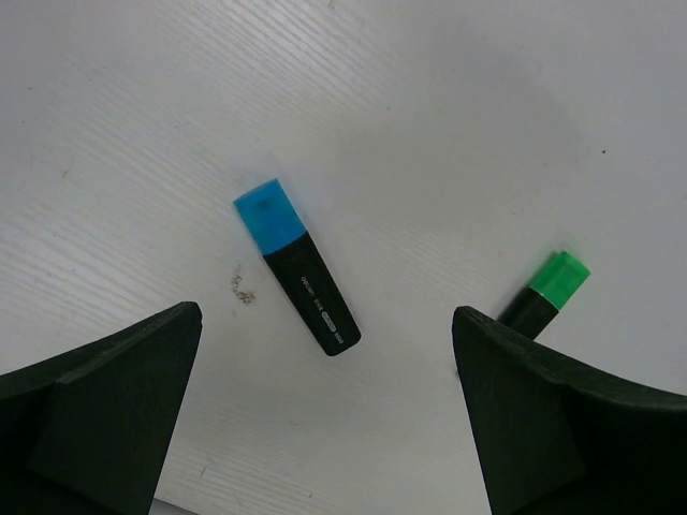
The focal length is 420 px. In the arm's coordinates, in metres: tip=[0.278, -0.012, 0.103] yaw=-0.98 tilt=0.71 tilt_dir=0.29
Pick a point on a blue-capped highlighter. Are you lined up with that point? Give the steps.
Blue-capped highlighter: pixel (295, 263)
Going straight down, the gripper lands at: (294, 267)
Gap right in the picture ~ 0.001 m
Gap up in the picture ~ 0.002 m
Picture right, in the arm's axes = (cos(yaw), sin(yaw)) = (cos(-0.98), sin(-0.98)) = (0.557, -0.830)
Picture up, in the arm's axes = (-sin(yaw), cos(yaw)) = (0.830, 0.557)
Move = gap right * picture right + gap up * picture up = 0.001 * (0.557, -0.830) + 0.002 * (0.830, 0.557) = (0.002, 0.000) m
Target = tip + move = (0.278, -0.012) + (0.002, 0.000) = (0.280, -0.012) m
Distance to move = sqrt(0.002**2 + 0.000**2) = 0.002 m
Lined up (within 0.02 m)? 0.002 < 0.02, so yes
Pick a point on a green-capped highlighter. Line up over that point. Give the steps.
Green-capped highlighter: pixel (547, 288)
Going straight down, the gripper lands at: (294, 267)
Gap right in the picture ~ 0.158 m
Gap up in the picture ~ -0.021 m
Picture right, in the arm's axes = (cos(yaw), sin(yaw)) = (cos(-0.98), sin(-0.98)) = (0.557, -0.830)
Picture up, in the arm's axes = (-sin(yaw), cos(yaw)) = (0.830, 0.557)
Move = gap right * picture right + gap up * picture up = 0.158 * (0.557, -0.830) + (-0.021) * (0.830, 0.557) = (0.071, -0.143) m
Target = tip + move = (0.278, -0.012) + (0.071, -0.143) = (0.349, -0.155) m
Distance to move = sqrt(0.071**2 + (-0.143)**2) = 0.160 m
Lined up already (within 0.02 m)? 0.160 >= 0.02, so no
